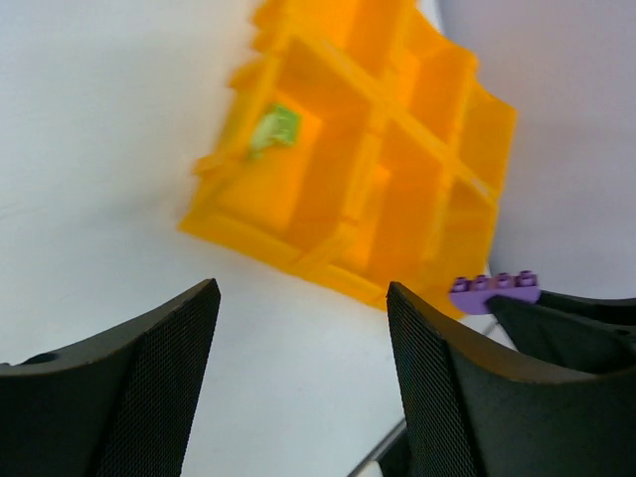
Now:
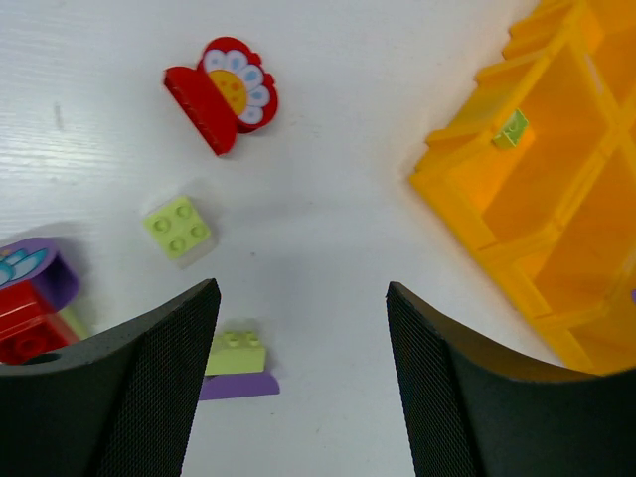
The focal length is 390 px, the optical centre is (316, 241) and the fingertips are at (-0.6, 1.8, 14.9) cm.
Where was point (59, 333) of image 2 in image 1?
out of view
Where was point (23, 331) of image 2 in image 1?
out of view
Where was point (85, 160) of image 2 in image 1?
out of view
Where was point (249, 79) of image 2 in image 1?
out of view
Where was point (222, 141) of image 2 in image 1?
out of view
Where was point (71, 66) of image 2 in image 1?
out of view
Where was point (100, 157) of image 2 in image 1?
out of view
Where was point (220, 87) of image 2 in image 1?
out of view
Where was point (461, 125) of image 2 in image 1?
[226, 144]
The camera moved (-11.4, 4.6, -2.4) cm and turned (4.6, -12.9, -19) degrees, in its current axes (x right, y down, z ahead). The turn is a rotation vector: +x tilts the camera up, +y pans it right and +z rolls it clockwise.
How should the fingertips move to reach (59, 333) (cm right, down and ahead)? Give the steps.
Same point in image 1: out of view, so can't triangulate
Estimated depth ≈ 22.1 cm
Right of the camera ≈ -14.8 cm
Down from the camera ≈ 5.3 cm
Offset = (right, down, depth) - fingertips = (-14.8, 5.3, 22.1) - (-0.6, 1.8, 14.9) = (-14.2, 3.5, 7.2) cm
If I closed now, would that point be between the fingertips? no
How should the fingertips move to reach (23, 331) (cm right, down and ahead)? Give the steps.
Same point in image 1: out of view, so can't triangulate
Estimated depth ≈ 20.7 cm
Right of the camera ≈ -15.8 cm
Down from the camera ≈ 4.9 cm
Offset = (right, down, depth) - fingertips = (-15.8, 4.9, 20.7) - (-0.6, 1.8, 14.9) = (-15.2, 3.1, 5.8) cm
If I closed now, would that point be between the fingertips? no
